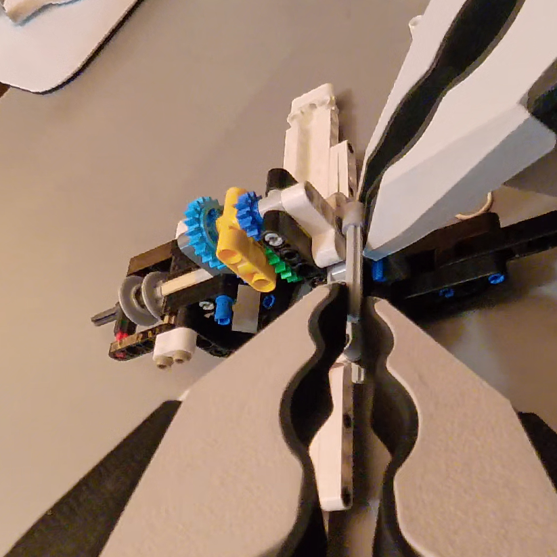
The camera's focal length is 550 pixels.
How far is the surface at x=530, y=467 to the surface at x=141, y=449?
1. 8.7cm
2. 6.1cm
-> 2. 6.1cm
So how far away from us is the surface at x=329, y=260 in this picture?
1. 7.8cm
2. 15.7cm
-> 2. 15.7cm
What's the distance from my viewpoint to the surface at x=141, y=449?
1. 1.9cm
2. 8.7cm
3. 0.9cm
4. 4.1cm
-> 2. 8.7cm
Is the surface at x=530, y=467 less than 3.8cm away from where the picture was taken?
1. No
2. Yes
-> 1. No
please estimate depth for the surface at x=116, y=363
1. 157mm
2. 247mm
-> 2. 247mm
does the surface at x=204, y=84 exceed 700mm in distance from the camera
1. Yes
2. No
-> 2. No
